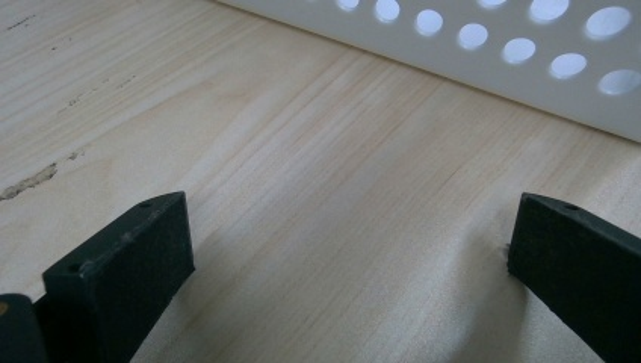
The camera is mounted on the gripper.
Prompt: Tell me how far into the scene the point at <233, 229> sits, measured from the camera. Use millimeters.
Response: approximately 103 mm

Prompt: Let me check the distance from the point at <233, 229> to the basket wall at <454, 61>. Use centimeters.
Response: approximately 9.8 cm

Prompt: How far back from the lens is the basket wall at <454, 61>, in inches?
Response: approximately 4.7 in

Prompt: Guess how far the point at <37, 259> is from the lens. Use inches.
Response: approximately 3.9 in

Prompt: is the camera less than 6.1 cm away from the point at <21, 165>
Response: nope

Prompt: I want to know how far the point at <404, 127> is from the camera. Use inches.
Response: approximately 4.7 in

